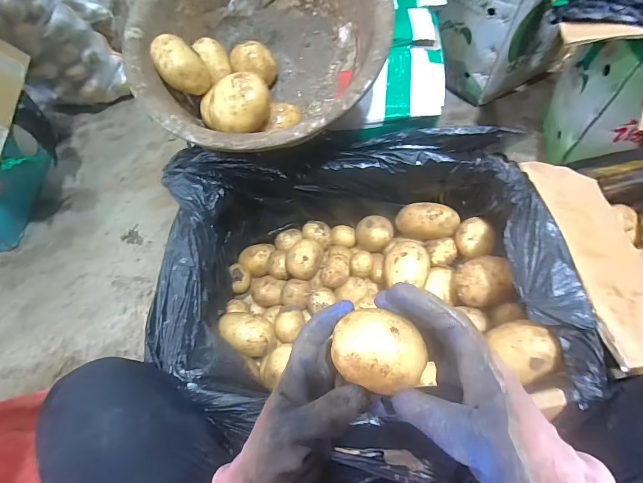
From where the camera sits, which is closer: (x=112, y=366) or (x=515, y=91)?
(x=112, y=366)

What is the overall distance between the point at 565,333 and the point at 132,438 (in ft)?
1.47

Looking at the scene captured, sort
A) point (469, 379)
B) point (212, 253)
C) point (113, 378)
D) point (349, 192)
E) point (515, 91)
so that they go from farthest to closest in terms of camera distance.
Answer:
point (515, 91) > point (349, 192) > point (212, 253) > point (113, 378) > point (469, 379)

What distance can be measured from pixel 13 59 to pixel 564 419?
4.282 ft

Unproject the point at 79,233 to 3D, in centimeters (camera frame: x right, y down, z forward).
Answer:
(-65.0, -2.1, 93.6)

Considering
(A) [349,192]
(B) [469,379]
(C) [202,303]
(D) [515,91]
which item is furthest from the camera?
(D) [515,91]

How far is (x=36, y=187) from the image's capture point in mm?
972

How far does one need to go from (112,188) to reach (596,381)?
44.84 inches

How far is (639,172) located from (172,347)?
2.815 feet

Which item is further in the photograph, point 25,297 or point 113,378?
point 25,297

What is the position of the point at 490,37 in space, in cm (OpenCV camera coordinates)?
(45.8, -55.2, 94.7)

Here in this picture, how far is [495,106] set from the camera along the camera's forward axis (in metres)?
1.10

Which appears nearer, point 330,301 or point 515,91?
point 330,301

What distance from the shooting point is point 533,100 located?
110.4 centimetres

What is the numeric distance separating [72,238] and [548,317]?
107.5 centimetres

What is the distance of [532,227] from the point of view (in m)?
0.44

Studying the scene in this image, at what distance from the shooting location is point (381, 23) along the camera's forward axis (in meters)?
0.46

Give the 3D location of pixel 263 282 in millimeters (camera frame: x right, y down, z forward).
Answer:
(-97, 69, 584)

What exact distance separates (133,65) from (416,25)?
50.5cm

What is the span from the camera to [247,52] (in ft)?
1.76

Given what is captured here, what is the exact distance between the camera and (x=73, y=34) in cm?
103.7

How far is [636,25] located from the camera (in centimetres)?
63.7

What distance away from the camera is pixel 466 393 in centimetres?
22.9
